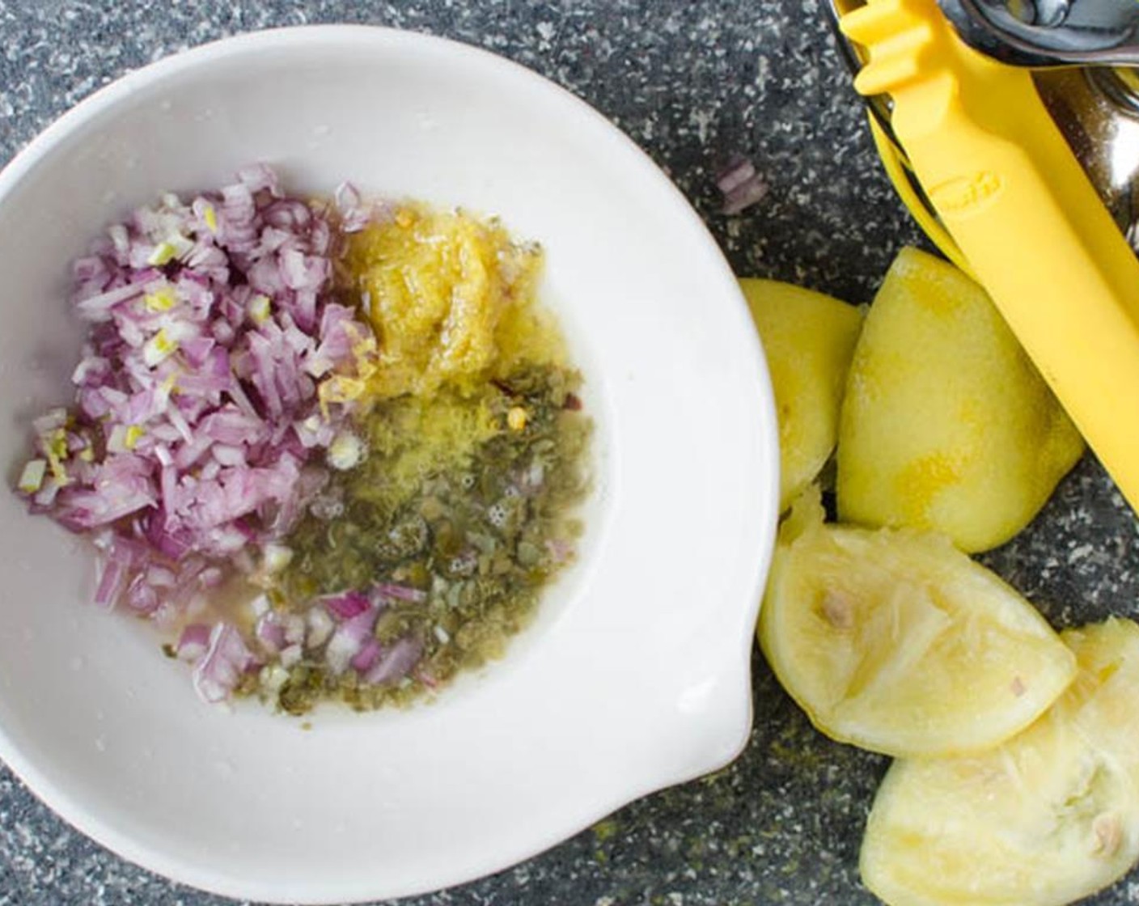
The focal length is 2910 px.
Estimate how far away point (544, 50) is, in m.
0.622
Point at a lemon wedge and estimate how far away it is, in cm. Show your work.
Pixel: (904, 640)
Edge pixels: (770, 580), (1050, 703)
Size in the image = √((1050 - 770)² + (703 - 580)²) = 306 px
Real size ≈ 6.5 cm
Depth = focal length × real size / size in the image = 2910 × 6.5 / 306 = 61.8 cm
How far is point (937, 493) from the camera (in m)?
0.610
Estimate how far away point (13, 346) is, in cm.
59.1
